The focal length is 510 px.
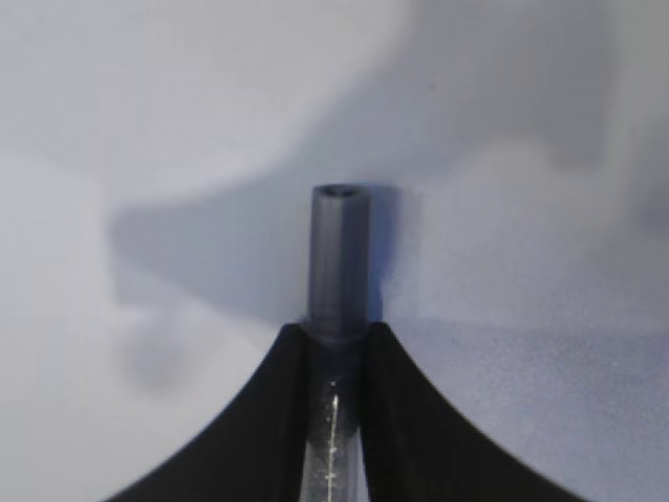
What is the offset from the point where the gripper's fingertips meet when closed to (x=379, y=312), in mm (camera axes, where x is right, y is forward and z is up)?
(11, 1, 6)

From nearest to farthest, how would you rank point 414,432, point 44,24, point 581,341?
point 414,432 → point 44,24 → point 581,341

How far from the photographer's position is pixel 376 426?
9.3 centimetres

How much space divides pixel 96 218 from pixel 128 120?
0.02m

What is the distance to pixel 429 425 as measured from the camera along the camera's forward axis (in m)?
0.08

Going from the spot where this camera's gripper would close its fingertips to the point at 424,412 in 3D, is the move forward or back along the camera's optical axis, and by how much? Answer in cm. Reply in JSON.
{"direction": "back", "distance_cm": 4.1}

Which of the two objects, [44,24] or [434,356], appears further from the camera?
[434,356]

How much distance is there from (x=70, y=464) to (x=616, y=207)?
153 mm

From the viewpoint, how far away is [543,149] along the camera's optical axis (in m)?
0.11

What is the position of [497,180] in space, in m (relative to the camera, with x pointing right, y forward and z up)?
(0.035, 0.111, 0.011)

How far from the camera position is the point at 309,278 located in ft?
0.37

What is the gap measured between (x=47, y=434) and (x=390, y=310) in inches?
3.86

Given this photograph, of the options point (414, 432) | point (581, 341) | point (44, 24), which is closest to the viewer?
point (414, 432)

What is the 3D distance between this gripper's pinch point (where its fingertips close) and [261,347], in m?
0.02

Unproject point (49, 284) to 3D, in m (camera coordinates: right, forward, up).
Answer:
(-0.069, 0.123, -0.013)

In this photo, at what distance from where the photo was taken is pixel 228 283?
0.12 m

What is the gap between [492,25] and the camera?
101mm

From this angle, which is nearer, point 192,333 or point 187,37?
point 187,37

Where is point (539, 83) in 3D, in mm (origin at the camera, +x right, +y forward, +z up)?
(41, 104, 30)

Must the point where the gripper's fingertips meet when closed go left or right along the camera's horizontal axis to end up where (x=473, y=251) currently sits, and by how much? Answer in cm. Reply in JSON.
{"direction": "right", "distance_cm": 3.2}

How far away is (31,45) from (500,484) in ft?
0.38

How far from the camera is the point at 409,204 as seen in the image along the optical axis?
114mm

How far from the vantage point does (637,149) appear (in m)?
0.11

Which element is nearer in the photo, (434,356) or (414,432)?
(414,432)

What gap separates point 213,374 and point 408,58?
0.290ft

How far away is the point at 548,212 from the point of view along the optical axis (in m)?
0.11

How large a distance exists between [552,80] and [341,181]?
0.156ft
